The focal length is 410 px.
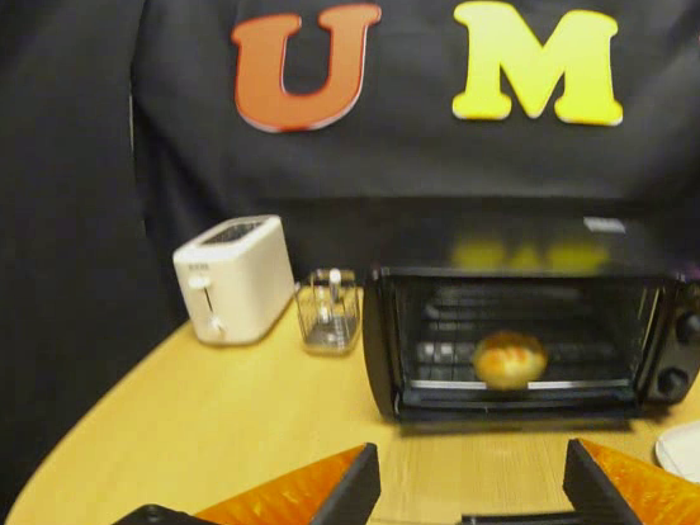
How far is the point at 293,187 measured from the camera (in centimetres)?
76.8

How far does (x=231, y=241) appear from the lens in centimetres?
58.4

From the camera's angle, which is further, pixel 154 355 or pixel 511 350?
pixel 154 355

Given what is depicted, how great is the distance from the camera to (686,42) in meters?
0.487

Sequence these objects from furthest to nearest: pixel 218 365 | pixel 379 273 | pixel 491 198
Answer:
1. pixel 491 198
2. pixel 218 365
3. pixel 379 273

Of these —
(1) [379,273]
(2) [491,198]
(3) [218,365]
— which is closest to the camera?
(1) [379,273]

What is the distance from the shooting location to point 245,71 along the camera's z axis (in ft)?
2.363

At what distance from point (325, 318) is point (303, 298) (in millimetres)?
46

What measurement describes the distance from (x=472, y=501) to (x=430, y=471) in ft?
0.179

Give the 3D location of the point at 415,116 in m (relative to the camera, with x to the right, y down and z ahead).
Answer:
(0.102, -0.298, 0.678)

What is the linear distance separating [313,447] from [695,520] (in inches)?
14.78

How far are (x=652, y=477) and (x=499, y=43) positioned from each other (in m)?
0.766

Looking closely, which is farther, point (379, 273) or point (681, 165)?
point (681, 165)

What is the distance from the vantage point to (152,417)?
0.434 meters

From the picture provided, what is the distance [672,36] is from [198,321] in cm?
104.5

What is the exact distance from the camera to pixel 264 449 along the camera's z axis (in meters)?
0.380

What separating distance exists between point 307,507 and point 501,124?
2.329ft

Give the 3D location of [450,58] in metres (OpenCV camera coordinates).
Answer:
(0.153, -0.421, 0.635)

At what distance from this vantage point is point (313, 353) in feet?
1.797

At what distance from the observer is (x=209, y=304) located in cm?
56.1

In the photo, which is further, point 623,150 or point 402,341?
point 623,150

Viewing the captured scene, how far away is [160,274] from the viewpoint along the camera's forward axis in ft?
2.898

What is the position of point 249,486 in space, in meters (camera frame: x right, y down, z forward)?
(-0.116, 0.235, 0.329)
